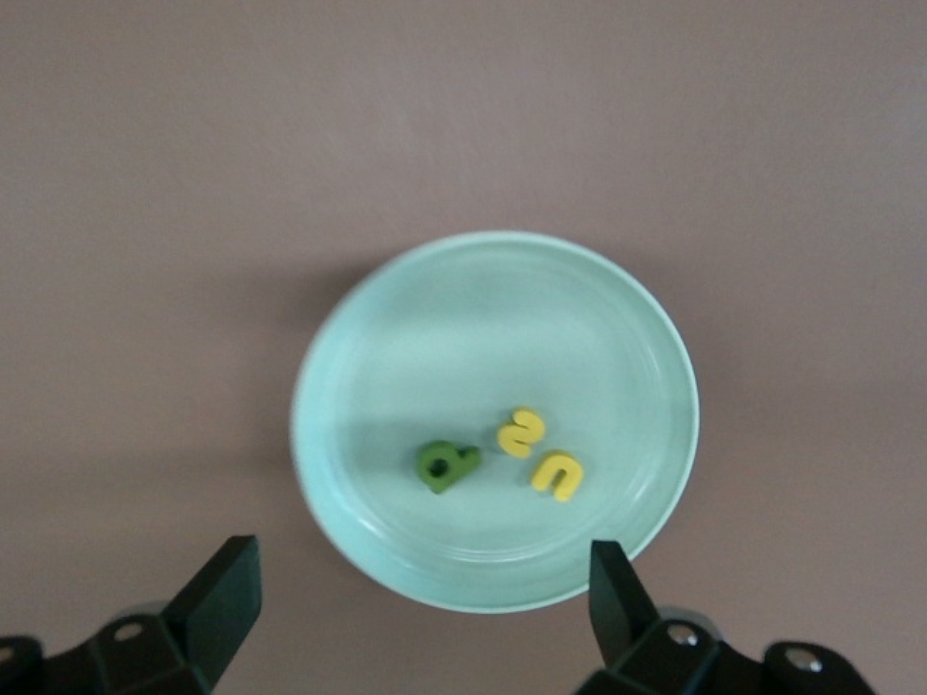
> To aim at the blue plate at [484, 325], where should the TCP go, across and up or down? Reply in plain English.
Shift 2.1 centimeters to the right and 5.8 centimeters up.
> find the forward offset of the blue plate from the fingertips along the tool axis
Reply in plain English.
12.4 centimeters from the fingertips.
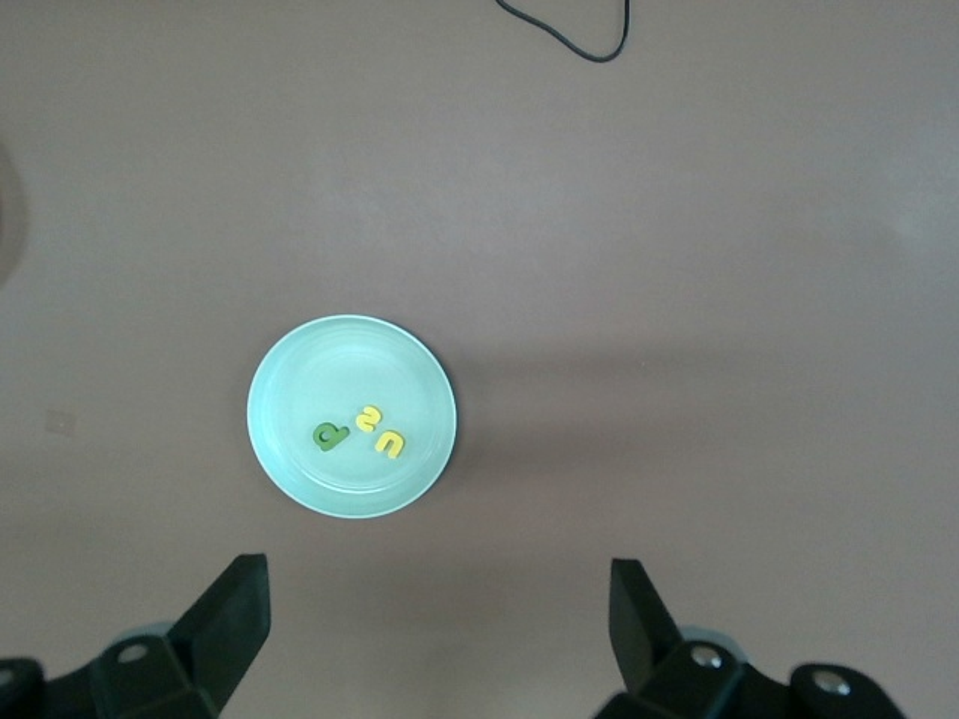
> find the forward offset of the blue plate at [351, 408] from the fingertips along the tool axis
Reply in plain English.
40.4 centimeters from the fingertips.
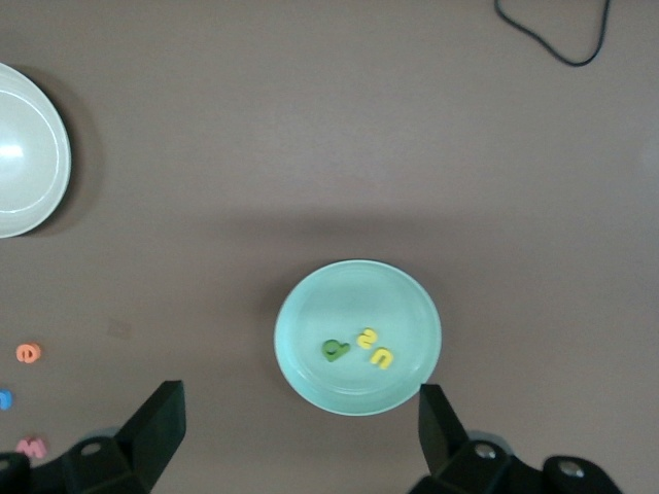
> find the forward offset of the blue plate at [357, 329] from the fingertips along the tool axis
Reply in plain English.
32.7 centimeters from the fingertips.
